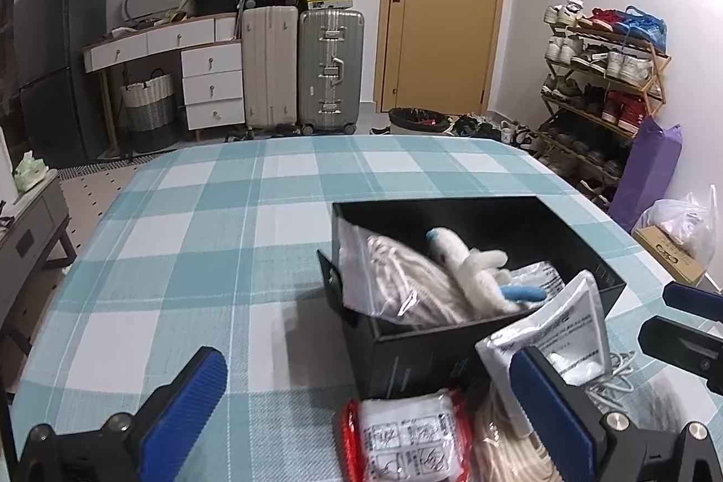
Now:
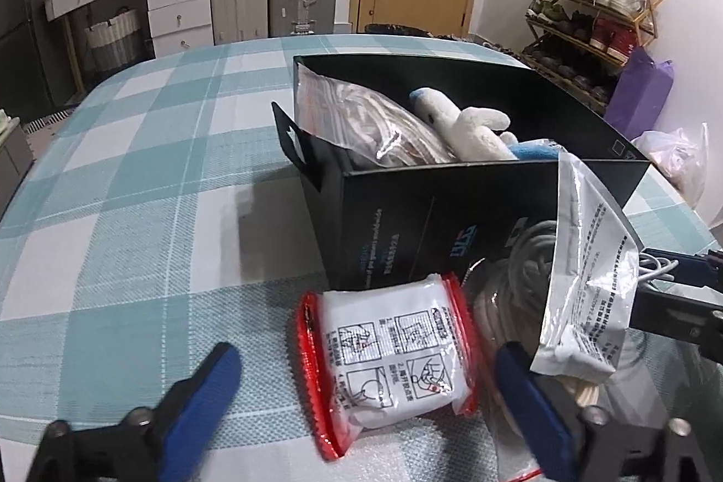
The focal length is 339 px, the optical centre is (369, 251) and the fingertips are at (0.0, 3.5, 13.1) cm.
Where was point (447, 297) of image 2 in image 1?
[451, 406]
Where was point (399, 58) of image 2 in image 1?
[418, 202]
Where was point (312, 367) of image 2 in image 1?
[348, 452]
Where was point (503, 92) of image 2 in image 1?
[507, 219]
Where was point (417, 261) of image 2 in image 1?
[425, 378]
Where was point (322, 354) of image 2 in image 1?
[360, 443]
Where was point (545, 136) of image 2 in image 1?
[541, 258]
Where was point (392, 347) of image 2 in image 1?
[409, 439]
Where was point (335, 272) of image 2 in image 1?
[363, 385]
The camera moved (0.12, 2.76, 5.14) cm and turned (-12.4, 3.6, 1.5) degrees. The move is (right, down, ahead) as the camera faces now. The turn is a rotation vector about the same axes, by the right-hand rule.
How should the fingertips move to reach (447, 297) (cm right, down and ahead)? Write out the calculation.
Same point in image 1: (451, 406)
Lens distortion: too large to triangulate
Depth ≈ 12.5 cm
Right of the camera = (x - centre x) * depth / focal length = (447 - 369) * 12.5 / 339 = 2.9 cm
Down from the camera = (y - centre y) * depth / focal length = (297 - 251) * 12.5 / 339 = 1.7 cm
From the fingertips = (right, down, depth) - fingertips = (2.9, 1.7, 12.5) - (0.0, 3.5, 13.1) = (2.9, -1.8, -0.6) cm
Between the fingers? no
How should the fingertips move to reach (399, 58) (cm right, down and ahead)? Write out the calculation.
Same point in image 1: (418, 202)
Lens distortion: too large to triangulate
Depth ≈ 17.8 cm
Right of the camera ≈ 1.8 cm
Down from the camera ≈ -11.5 cm
From the fingertips = (right, down, depth) - fingertips = (1.8, -11.5, 17.8) - (0.0, 3.5, 13.1) = (1.8, -15.0, 4.7) cm
Between the fingers? no
